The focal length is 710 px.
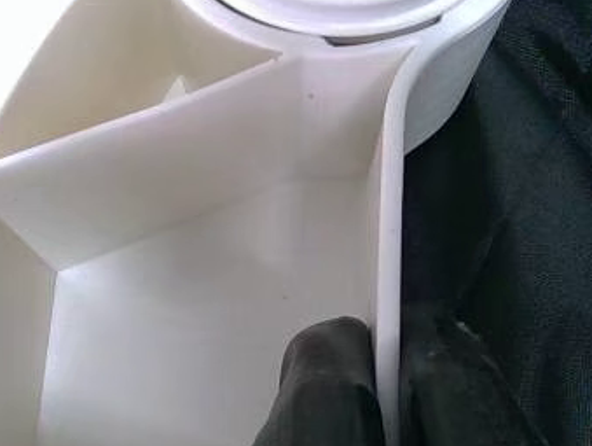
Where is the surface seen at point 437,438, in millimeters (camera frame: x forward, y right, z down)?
(63, 13, 19)

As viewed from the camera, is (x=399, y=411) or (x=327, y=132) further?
(x=327, y=132)

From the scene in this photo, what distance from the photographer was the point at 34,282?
0.14m

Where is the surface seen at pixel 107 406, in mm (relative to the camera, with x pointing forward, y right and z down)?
(129, -35, 34)

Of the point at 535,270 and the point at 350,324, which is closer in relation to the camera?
the point at 350,324

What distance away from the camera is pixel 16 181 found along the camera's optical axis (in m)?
0.12

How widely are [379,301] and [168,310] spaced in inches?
2.43

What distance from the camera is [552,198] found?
12.0 cm

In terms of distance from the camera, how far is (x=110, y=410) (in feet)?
0.42

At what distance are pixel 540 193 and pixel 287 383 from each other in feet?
0.22

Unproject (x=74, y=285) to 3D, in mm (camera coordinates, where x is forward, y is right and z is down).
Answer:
(141, -44, 13)

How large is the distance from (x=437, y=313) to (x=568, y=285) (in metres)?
0.04

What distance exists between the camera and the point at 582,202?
120 mm

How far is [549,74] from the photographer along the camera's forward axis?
4.99 inches

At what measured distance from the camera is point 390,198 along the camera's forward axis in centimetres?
8.6

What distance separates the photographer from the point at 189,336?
0.429ft

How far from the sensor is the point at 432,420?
0.06m

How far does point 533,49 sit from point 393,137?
0.05 meters
